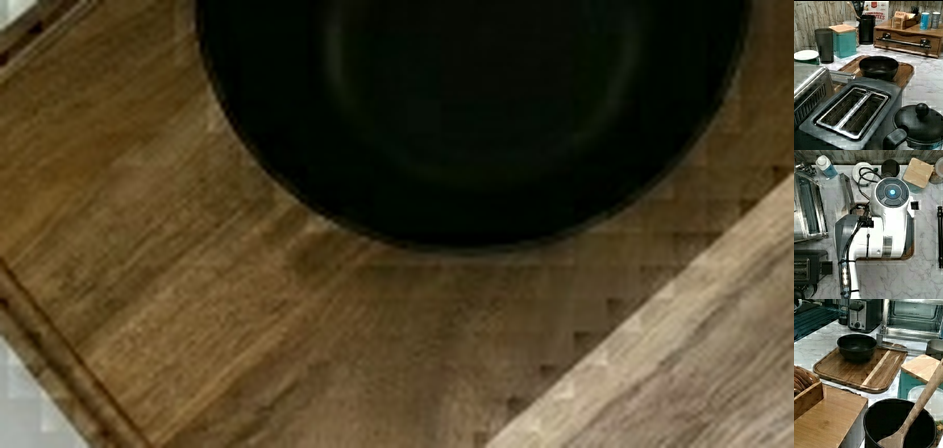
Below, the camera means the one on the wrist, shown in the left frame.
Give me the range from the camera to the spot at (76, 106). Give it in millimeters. Approx. 470 mm.
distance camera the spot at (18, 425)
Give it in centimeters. Approx. 47.4 cm.
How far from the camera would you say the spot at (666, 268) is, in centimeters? Approx. 43.1 cm.
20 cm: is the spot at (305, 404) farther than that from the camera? Yes.
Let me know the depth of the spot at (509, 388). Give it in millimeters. Approx. 435 mm.
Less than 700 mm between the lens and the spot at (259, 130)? Yes.
